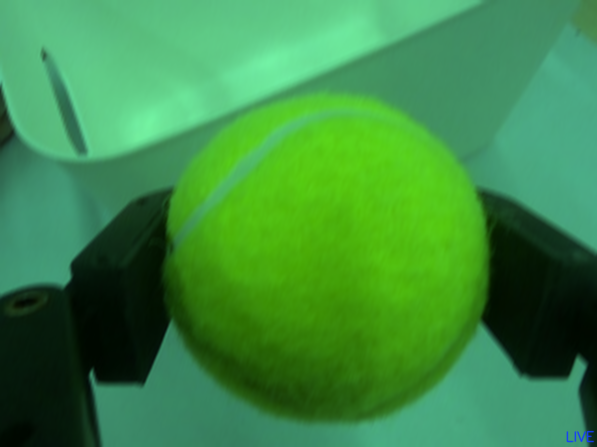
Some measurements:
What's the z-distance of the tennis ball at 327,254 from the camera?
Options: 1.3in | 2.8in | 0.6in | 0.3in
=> 2.8in
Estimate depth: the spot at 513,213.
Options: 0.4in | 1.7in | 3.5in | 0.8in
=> 3.5in
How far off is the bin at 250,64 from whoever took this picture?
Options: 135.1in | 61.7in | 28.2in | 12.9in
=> 12.9in
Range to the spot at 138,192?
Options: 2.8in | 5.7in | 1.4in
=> 5.7in
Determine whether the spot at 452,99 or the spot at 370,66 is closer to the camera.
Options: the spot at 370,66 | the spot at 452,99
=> the spot at 370,66
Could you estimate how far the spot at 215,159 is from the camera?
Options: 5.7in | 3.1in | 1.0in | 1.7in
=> 3.1in
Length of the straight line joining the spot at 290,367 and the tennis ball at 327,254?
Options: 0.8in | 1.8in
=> 0.8in
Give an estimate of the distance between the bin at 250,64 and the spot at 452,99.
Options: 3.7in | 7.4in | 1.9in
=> 7.4in
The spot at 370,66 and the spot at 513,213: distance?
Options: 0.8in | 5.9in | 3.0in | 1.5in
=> 3.0in
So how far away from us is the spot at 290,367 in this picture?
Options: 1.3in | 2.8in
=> 2.8in
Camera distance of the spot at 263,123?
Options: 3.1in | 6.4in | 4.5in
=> 3.1in
